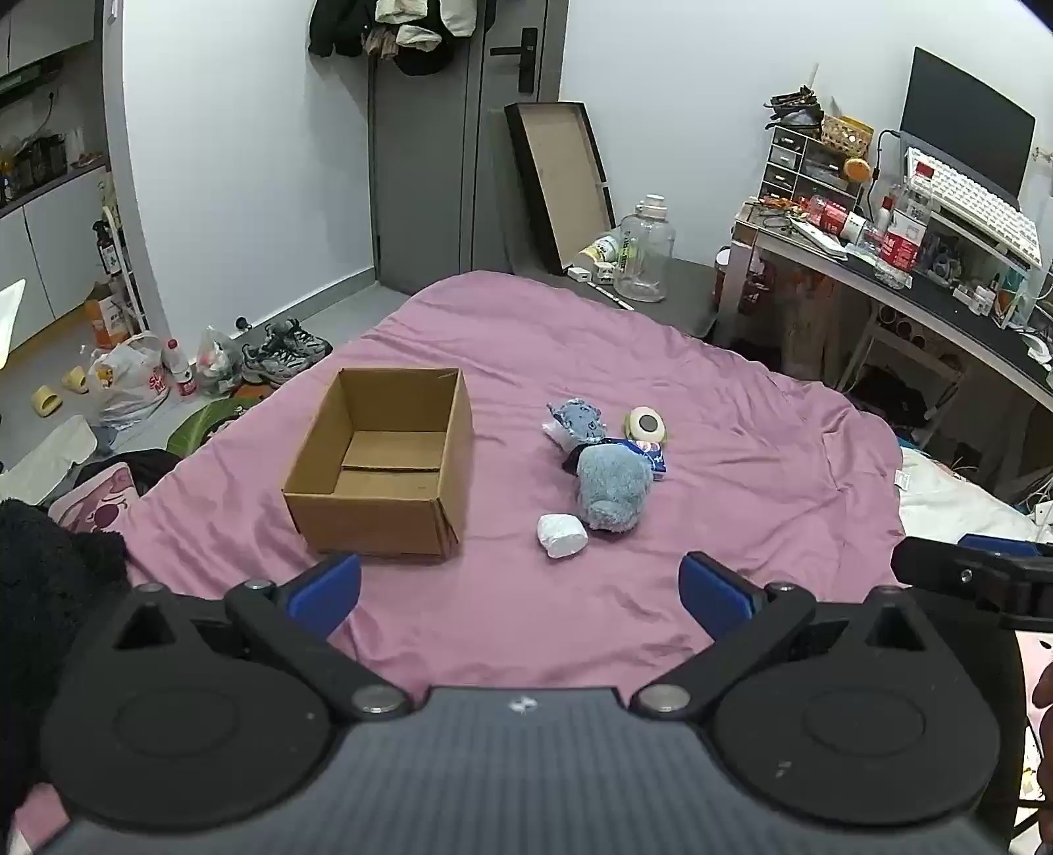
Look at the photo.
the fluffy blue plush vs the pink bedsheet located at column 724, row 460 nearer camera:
the fluffy blue plush
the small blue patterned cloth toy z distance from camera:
537 millimetres
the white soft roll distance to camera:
459 millimetres
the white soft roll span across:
50 millimetres
